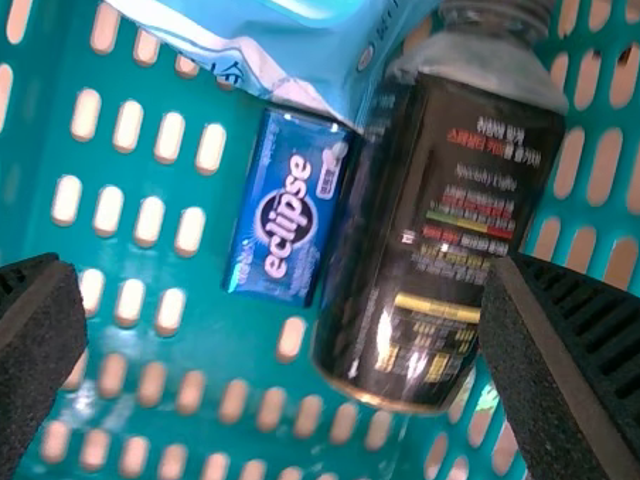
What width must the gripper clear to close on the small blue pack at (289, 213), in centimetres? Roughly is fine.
4 centimetres
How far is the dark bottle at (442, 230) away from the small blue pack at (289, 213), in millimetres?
64 millimetres
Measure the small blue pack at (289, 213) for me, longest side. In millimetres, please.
75 millimetres
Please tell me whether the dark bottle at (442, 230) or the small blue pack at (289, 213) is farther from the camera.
the small blue pack
